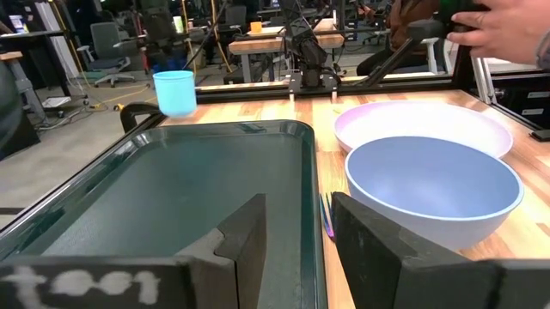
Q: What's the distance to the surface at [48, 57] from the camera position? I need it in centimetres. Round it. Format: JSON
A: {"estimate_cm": 313}
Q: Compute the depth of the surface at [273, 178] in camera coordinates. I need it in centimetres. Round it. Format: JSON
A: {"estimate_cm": 41}
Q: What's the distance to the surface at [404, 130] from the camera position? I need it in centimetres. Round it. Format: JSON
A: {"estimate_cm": 51}
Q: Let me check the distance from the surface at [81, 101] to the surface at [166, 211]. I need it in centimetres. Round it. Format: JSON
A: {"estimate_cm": 388}
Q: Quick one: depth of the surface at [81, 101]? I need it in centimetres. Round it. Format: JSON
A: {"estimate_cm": 341}
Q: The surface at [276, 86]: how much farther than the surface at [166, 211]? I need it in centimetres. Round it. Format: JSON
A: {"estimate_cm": 44}
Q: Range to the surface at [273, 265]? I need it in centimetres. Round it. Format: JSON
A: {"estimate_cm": 27}
